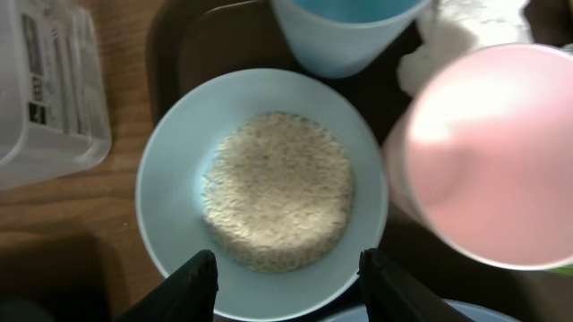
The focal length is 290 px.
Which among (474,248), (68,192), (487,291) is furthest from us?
(68,192)

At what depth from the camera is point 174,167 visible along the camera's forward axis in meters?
0.160

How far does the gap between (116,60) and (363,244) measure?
0.650 ft

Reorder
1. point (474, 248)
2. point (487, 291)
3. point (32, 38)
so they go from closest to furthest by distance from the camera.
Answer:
1. point (474, 248)
2. point (32, 38)
3. point (487, 291)

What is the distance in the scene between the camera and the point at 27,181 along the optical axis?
184 millimetres

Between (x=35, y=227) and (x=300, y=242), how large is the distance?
0.179 meters

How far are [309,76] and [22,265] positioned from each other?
22.7 centimetres

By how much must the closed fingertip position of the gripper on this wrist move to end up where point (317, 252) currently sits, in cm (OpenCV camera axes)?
(1.7, 1.8, 7.1)

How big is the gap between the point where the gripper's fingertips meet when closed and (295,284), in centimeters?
6.7

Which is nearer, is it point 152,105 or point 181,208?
point 181,208

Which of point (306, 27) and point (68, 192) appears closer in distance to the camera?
point (306, 27)

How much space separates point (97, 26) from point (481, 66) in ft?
0.767

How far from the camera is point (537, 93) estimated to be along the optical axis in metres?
0.108

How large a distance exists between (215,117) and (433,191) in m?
0.131

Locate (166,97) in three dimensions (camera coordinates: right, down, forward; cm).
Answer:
(-8.1, -4.3, 19.3)

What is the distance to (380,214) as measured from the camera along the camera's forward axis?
13.6 cm

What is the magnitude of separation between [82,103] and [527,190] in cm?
22.6

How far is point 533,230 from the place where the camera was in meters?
0.102

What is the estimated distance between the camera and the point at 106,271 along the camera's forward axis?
0.616 ft

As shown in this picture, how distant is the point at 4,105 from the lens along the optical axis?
11.7 cm

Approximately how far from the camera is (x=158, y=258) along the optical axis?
139mm

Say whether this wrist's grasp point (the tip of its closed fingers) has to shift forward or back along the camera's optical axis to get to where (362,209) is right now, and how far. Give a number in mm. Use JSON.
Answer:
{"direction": "forward", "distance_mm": 60}

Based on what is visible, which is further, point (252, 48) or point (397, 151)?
point (252, 48)

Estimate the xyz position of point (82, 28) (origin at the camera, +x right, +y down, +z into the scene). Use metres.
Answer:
(-0.131, -0.085, 0.184)

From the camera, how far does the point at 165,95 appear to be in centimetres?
19.4

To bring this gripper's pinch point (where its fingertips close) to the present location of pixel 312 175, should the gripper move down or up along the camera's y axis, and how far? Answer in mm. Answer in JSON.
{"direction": "up", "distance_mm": 25}

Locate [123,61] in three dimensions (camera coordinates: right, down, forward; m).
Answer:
(-0.114, -0.069, 0.198)
